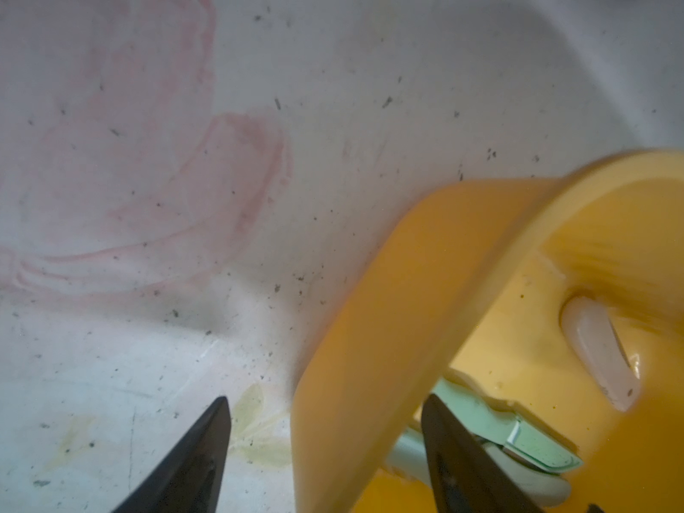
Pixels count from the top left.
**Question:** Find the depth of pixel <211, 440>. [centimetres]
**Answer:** The camera is 7.9 cm from pixel <211, 440>.

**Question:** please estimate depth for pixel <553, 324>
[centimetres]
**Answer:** About 16.5 cm.

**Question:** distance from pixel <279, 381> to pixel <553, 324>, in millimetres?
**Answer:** Roughly 150 mm in a straight line.

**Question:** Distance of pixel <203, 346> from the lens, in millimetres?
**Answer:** Roughly 111 mm.

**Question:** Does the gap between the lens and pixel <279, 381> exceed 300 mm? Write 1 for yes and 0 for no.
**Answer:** 0

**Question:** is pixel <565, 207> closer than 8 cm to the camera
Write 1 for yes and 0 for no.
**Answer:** 1

